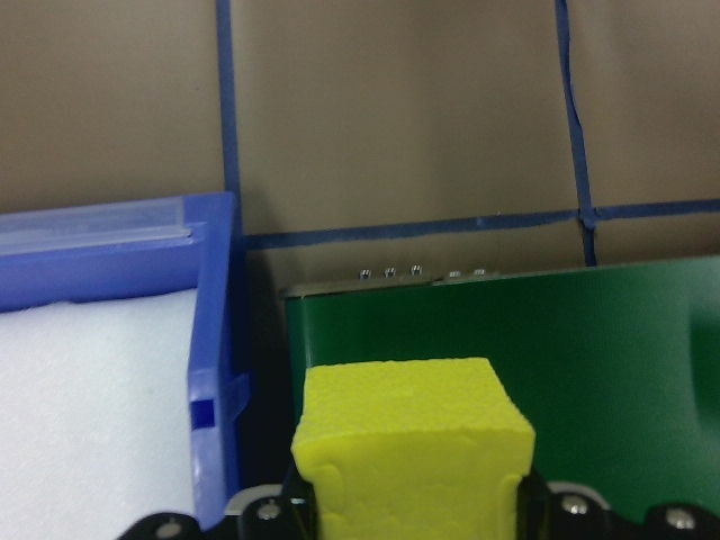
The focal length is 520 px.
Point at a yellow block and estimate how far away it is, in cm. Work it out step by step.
Position in the image: (413, 444)
Edge pixels: (291, 448), (533, 448)
Size in pixels = 533 - 291 = 242 px
Physical size ≈ 5.8 cm
Distance from the camera = focal length * physical size / size in pixels = 520 * 5.8 / 242 = 12.5 cm
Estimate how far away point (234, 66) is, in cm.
35.1
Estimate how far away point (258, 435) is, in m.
0.32
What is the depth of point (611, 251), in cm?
36.0
